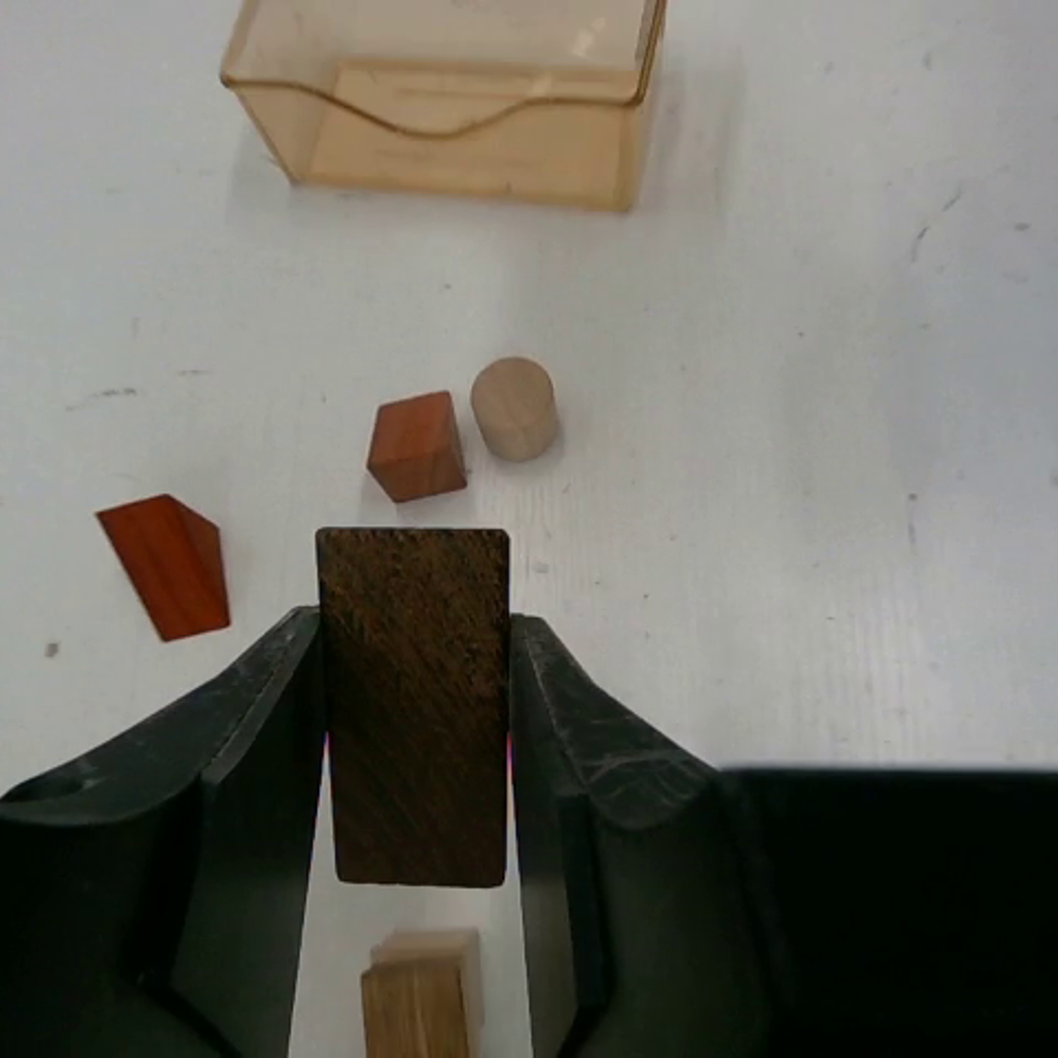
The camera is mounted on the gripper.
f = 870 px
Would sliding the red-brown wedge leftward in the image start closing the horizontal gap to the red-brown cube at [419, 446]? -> No.
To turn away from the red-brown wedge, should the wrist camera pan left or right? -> Right.
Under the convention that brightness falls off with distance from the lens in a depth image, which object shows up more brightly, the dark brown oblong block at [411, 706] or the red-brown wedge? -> The dark brown oblong block.
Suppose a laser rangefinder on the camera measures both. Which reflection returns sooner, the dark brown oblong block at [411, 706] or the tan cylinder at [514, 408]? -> The dark brown oblong block.
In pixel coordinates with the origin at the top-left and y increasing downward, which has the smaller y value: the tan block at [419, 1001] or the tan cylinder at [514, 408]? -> The tan cylinder.
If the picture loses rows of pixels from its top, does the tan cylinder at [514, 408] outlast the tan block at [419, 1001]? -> No.
